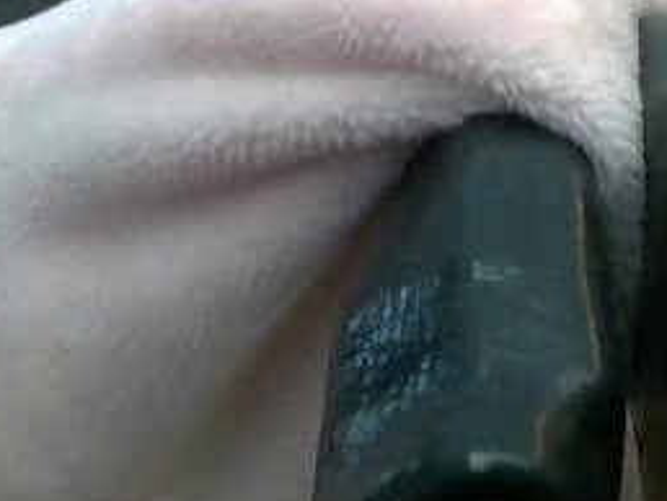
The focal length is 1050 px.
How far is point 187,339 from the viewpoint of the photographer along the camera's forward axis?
0.089 m

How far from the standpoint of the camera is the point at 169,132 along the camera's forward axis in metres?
0.083

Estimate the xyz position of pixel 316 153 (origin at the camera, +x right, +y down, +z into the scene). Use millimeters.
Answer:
(-1, -7, 78)

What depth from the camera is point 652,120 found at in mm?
70

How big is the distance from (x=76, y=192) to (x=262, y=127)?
0.021 meters

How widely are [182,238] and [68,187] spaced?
1.3 centimetres

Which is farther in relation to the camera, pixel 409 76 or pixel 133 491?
pixel 133 491

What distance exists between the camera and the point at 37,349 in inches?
3.82

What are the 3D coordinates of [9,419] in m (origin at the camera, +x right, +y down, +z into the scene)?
(-0.030, 0.015, 0.101)

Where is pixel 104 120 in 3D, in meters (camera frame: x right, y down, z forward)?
(-0.019, -0.011, 0.088)

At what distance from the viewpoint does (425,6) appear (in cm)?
7.3

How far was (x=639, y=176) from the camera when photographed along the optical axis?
6.9 cm

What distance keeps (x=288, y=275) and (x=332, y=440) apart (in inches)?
0.89

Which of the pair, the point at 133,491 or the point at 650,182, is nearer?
the point at 650,182

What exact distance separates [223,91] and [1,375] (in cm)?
3.7

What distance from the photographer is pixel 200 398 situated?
0.092 meters

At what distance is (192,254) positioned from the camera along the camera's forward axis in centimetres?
8.5

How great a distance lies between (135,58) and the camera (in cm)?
8.8

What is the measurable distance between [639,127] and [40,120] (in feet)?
0.175

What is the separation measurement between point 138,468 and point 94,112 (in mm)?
32
